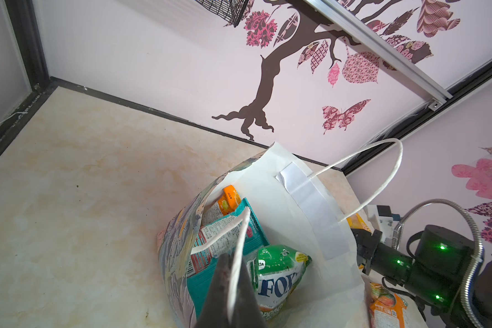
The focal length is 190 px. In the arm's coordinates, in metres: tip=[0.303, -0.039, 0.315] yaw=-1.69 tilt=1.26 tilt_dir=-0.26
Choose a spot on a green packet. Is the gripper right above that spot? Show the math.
Green packet: at (278, 266)
Going straight down, the gripper lands at: (148, 324)
Gap right in the image ≈ 0.112 m
Gap up in the image ≈ 0.038 m
Image right, in the arm's axes = (cos(yaw), sin(yaw)) = (cos(-1.69), sin(-1.69)) = (-0.119, -0.993)
Image up, in the arm's axes = (-sin(yaw), cos(yaw)) = (0.993, -0.119)
Move = gap right × image right + gap up × image up = 0.112 × (-0.119, -0.993) + 0.038 × (0.993, -0.119) = (0.024, -0.116) m
New position = tip + move = (0.303, -0.039) + (0.024, -0.116) = (0.327, -0.155) m
Distance to move = √(0.024² + (-0.116)²) = 0.118 m
Lined up (within 0.02 m)? 0.118 ≥ 0.02, so no
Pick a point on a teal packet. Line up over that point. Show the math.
Teal packet: at (202, 261)
Going straight down, the gripper lands at: (148, 324)
Gap right in the image ≈ 0.039 m
Gap up in the image ≈ 0.053 m
Image right, in the arm's axes = (cos(yaw), sin(yaw)) = (cos(-1.69), sin(-1.69)) = (-0.119, -0.993)
Image up, in the arm's axes = (-sin(yaw), cos(yaw)) = (0.993, -0.119)
Move = gap right × image right + gap up × image up = 0.039 × (-0.119, -0.993) + 0.053 × (0.993, -0.119) = (0.048, -0.045) m
New position = tip + move = (0.303, -0.039) + (0.048, -0.045) = (0.351, -0.084) m
Distance to move = √(0.048² + (-0.045)²) = 0.066 m
Lined up to begin with (within 0.02 m)? 0.066 ≥ 0.02, so no
